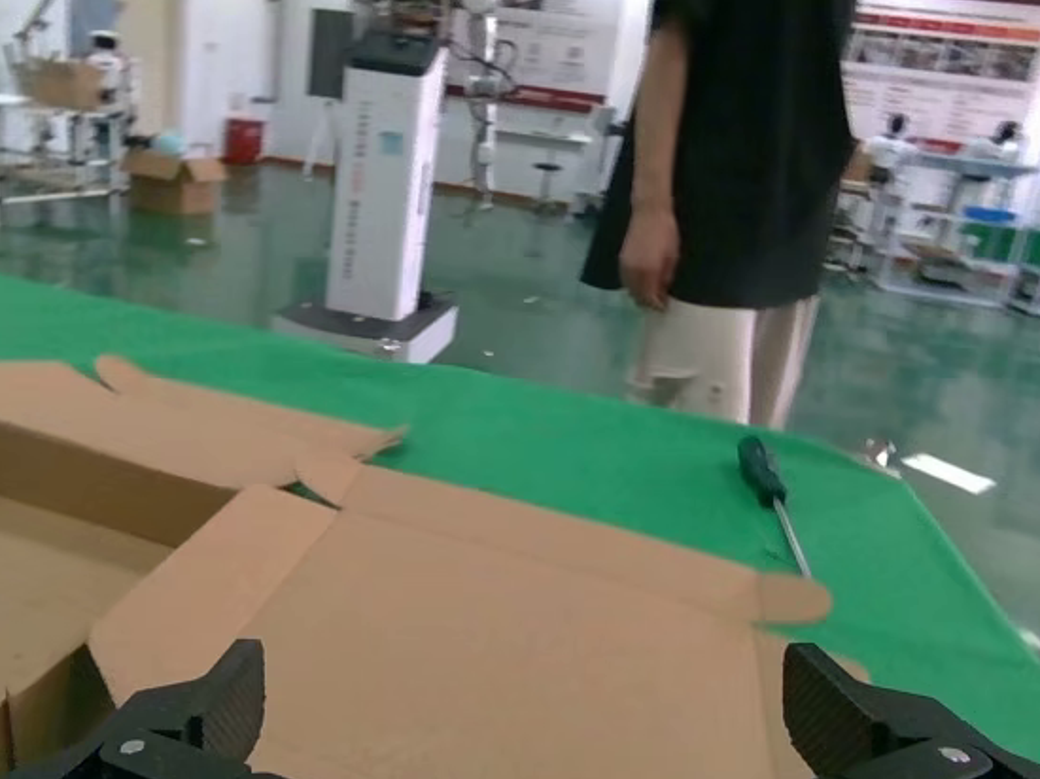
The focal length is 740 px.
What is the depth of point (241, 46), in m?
6.856
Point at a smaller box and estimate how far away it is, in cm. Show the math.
Position in the image: (171, 186)
Endpoints: (131, 178), (217, 190)
Size in the image = sqrt((217 - 131)^2 + (190 - 178)^2) = 87 px
Real size ≈ 58.8 cm
Depth = focal length * real size / size in the image = 740 * 58.8 / 87 = 500.1 cm
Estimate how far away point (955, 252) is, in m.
5.702
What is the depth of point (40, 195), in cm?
469.2
